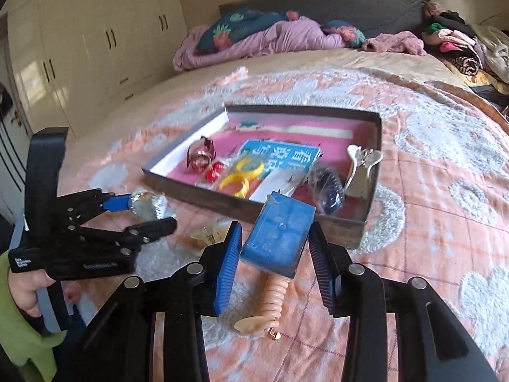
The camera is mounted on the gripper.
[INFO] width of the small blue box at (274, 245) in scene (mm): 28
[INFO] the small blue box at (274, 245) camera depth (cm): 10.7
